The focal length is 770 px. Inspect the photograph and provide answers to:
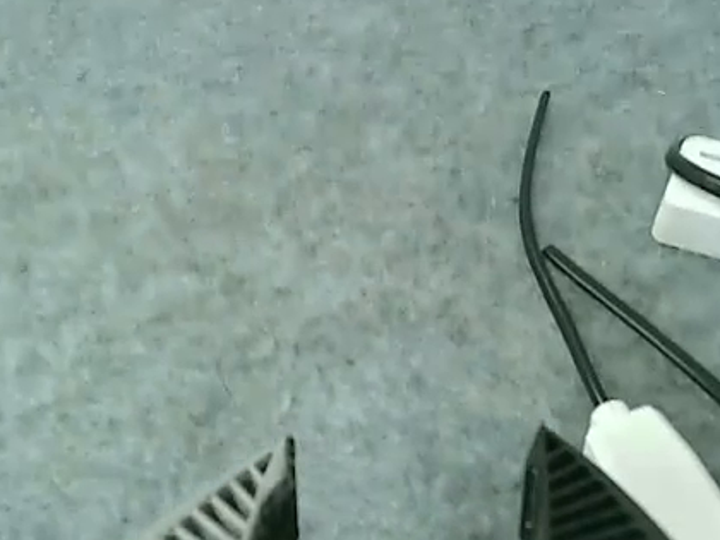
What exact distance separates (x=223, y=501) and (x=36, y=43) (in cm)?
30.6

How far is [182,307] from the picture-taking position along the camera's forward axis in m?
0.254

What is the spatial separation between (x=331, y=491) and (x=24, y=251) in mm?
149

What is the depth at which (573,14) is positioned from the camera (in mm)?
311

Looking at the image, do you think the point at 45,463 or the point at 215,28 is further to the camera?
the point at 215,28

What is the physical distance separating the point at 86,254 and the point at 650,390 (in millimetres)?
191

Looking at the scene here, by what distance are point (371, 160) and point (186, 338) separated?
0.092 metres

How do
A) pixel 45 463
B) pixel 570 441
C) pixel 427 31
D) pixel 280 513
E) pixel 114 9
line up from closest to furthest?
pixel 280 513
pixel 570 441
pixel 45 463
pixel 427 31
pixel 114 9

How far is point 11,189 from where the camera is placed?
0.301 meters

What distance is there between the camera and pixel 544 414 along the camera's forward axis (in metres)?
0.211

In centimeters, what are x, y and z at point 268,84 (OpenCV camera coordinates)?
(-3.6, -7.3, 31.4)

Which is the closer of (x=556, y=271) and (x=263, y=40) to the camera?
(x=556, y=271)

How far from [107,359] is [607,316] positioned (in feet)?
0.508

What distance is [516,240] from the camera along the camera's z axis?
0.249 metres

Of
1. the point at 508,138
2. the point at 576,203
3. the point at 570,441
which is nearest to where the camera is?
the point at 570,441

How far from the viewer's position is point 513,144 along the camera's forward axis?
0.274 meters

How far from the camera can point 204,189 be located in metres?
0.284

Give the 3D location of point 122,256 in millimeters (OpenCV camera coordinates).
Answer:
(-82, -5, 271)

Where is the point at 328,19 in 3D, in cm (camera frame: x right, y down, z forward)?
(-1.3, -10.4, 33.3)

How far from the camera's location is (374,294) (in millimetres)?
245

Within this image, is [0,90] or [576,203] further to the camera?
[0,90]

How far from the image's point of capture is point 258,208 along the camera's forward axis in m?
0.275
